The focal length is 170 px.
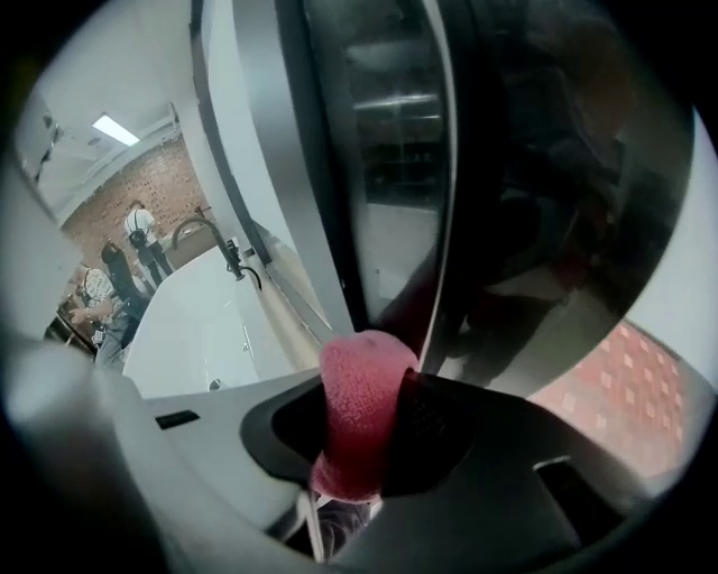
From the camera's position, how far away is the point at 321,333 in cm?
76.7

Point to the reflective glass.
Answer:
[505,169]

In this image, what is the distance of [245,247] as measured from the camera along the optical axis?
1.869 m

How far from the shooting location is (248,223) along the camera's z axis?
1.181 m

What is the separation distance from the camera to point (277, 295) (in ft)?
4.023

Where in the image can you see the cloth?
(357, 376)

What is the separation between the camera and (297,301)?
96.7cm

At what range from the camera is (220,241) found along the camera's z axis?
0.496 meters

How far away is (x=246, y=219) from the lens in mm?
1156
